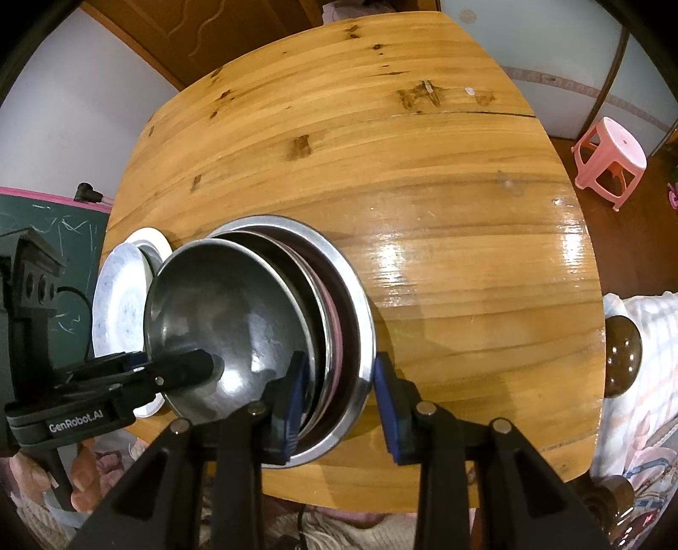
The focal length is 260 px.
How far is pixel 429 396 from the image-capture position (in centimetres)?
15.0

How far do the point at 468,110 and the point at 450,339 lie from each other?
0.668 feet

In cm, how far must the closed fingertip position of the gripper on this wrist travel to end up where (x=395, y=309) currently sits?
5.7

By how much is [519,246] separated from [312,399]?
0.535 feet

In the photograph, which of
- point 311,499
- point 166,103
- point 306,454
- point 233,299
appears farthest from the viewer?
point 166,103

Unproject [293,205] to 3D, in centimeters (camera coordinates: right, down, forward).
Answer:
(-3.8, -7.0, 20.2)

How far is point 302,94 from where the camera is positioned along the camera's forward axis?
23.0cm

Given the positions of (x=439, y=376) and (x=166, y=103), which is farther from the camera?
(x=166, y=103)

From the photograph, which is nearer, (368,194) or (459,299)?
(459,299)

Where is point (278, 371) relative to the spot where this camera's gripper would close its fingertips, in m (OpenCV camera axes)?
(-0.034, 0.007, 0.003)

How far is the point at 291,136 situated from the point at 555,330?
28.0 centimetres

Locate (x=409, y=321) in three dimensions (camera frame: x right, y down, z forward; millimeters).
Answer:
(45, 19, 162)

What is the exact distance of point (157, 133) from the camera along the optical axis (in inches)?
13.26

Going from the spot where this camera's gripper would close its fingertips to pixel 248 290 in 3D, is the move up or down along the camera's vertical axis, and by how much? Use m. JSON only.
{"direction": "up", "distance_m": 0.037}

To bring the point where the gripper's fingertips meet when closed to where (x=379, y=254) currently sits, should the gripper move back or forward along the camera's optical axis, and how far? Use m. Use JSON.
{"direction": "forward", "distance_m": 0.046}

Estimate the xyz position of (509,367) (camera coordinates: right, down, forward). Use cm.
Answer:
(11.1, 4.9, 13.8)

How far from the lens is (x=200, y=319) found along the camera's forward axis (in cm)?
13.9

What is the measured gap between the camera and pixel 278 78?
25.3 centimetres

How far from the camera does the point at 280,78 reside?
252mm

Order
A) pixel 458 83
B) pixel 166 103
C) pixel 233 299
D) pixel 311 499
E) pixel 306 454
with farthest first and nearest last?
pixel 166 103 > pixel 458 83 > pixel 311 499 > pixel 233 299 > pixel 306 454

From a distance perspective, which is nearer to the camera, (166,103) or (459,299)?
(459,299)

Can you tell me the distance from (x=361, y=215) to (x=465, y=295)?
0.093 meters

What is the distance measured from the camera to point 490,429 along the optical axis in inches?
2.61

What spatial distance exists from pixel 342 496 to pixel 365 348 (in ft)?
0.439

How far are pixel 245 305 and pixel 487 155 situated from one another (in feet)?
0.682

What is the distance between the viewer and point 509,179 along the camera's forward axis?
15.5 centimetres

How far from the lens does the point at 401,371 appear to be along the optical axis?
0.519ft
